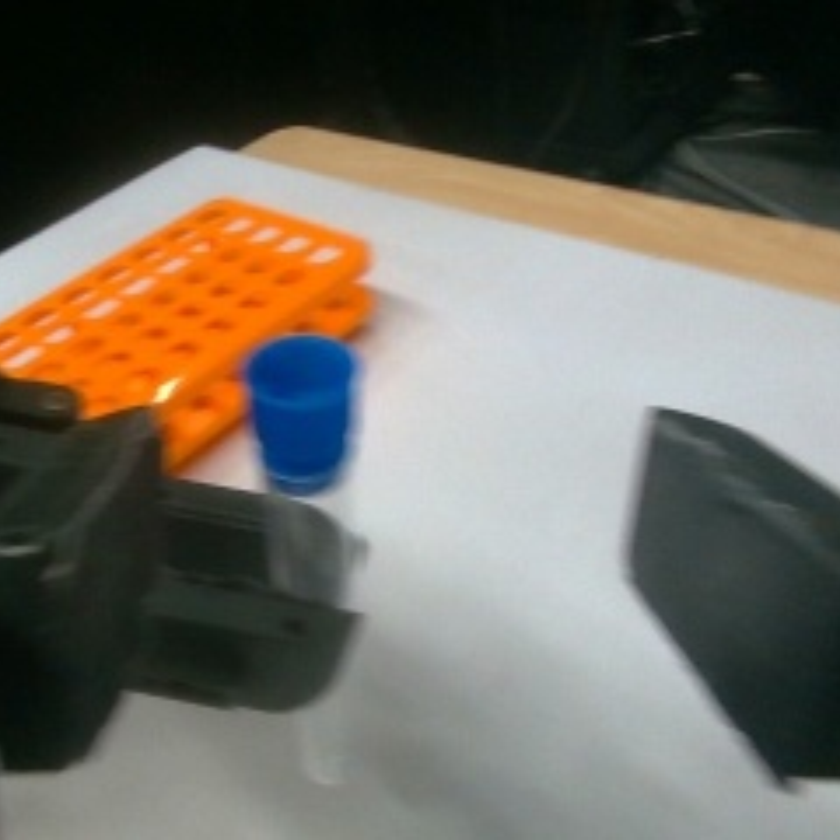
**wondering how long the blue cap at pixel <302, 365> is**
2.1 cm

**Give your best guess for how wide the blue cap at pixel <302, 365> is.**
1.3 cm

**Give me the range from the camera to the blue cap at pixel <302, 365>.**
10.5 cm

